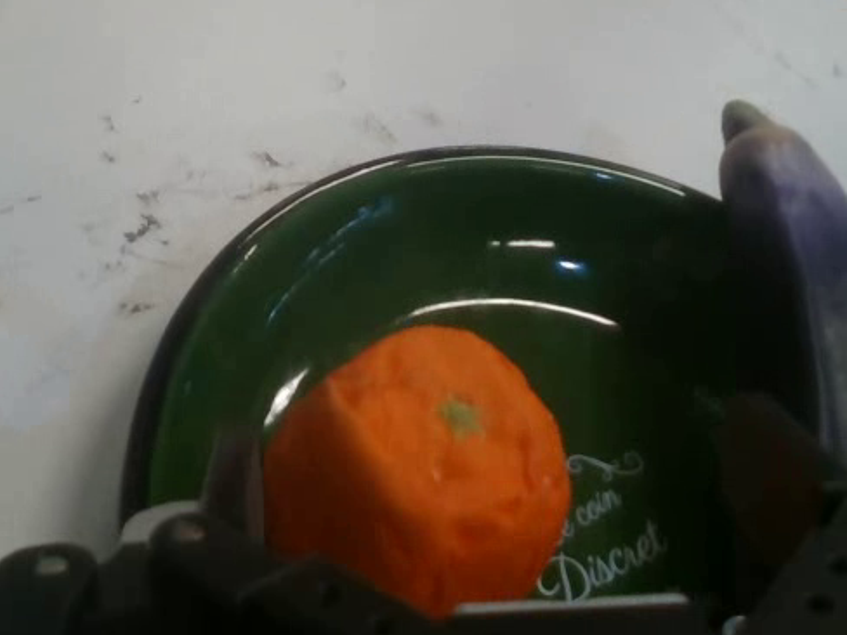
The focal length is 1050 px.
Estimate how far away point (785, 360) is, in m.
0.252
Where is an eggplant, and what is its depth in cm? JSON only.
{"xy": [778, 250], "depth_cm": 26.5}
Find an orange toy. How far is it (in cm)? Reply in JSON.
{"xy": [424, 467], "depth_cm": 19.9}
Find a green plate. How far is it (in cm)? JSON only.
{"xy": [257, 346], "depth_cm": 25.1}
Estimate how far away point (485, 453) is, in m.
0.204
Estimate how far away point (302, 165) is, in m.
0.316
